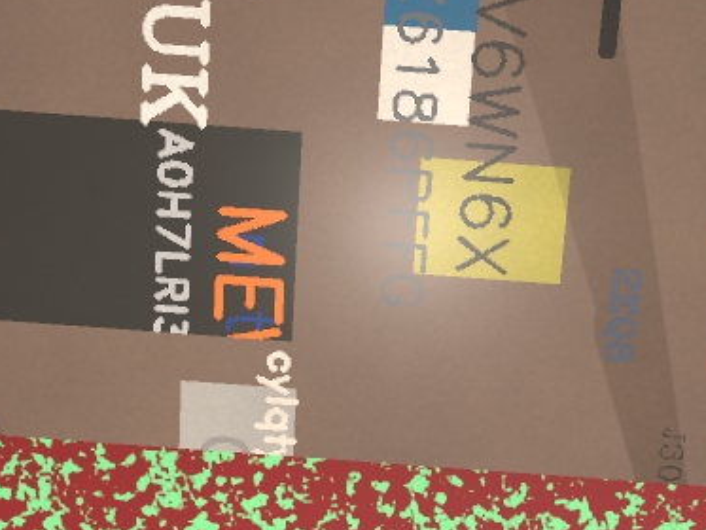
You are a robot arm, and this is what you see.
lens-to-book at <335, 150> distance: 10 cm
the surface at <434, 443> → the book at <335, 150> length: 5 cm
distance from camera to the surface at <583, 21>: 9 cm
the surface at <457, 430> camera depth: 10 cm
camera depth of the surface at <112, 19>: 10 cm
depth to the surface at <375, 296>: 10 cm
